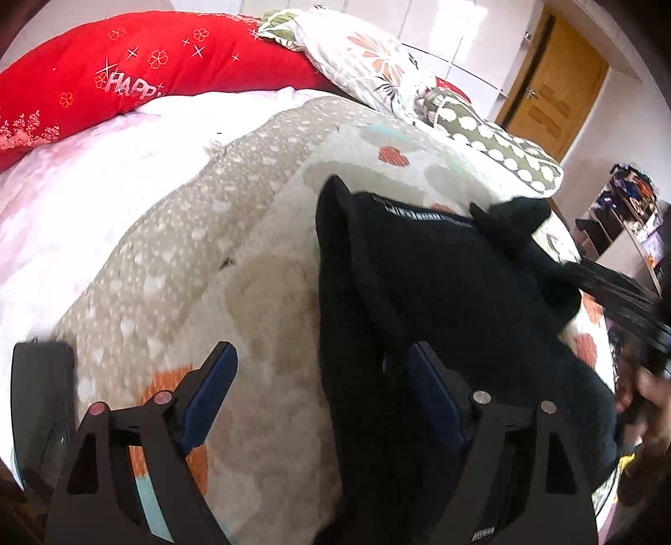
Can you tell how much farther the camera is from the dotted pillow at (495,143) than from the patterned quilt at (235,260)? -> 10.1 in
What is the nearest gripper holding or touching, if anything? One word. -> Fabric
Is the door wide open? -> No, it looks closed.
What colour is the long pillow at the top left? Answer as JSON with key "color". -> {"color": "red"}
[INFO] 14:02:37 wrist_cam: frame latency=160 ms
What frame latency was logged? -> 160 ms
